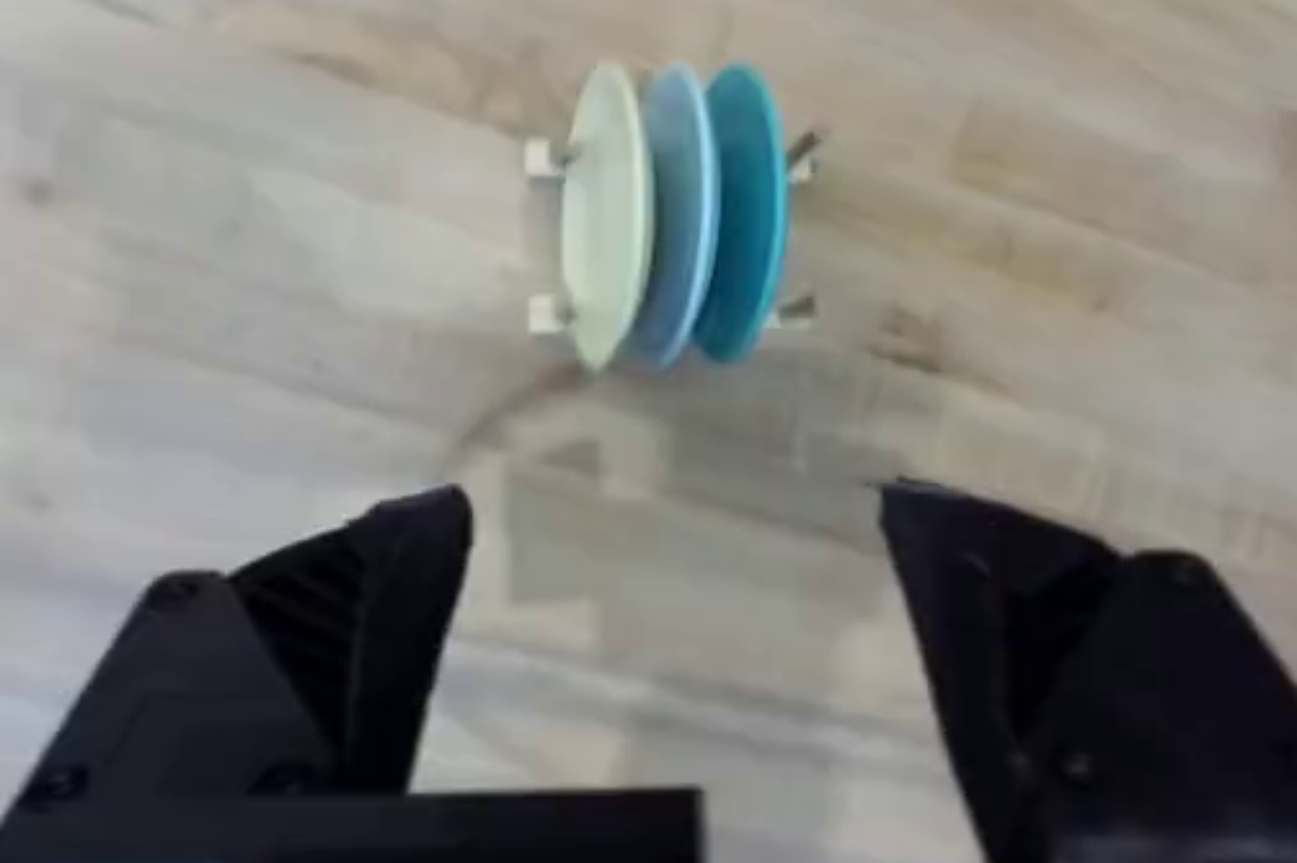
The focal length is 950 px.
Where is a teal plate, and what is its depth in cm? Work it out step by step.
Position in the image: (742, 207)
Edges: (735, 358), (751, 67)
Span in the image = √((751 − 735)² + (358 − 67)²) = 291 px
Real span ≈ 10.3 cm
Distance from the camera = focal length × real span ÷ span in the image = 950 × 10.3 ÷ 291 = 33.6 cm
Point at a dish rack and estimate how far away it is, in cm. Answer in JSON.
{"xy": [543, 313], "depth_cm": 40.9}
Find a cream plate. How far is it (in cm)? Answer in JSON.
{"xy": [603, 218], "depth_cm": 35.9}
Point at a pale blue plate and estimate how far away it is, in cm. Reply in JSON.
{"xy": [673, 218], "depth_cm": 32.5}
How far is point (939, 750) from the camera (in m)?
0.463
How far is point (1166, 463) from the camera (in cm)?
47.3
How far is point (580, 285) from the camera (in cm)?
40.0
